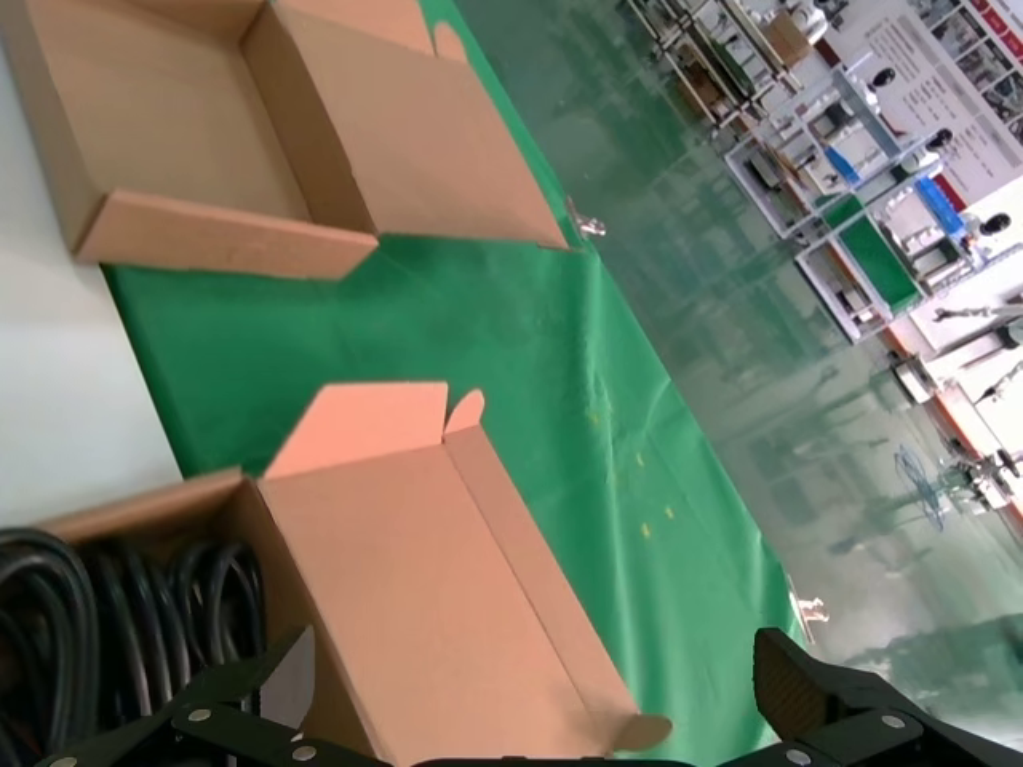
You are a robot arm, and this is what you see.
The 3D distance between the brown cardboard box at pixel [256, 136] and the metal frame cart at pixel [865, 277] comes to 464.9 cm.
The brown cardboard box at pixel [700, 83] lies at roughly 496.2 cm from the camera.
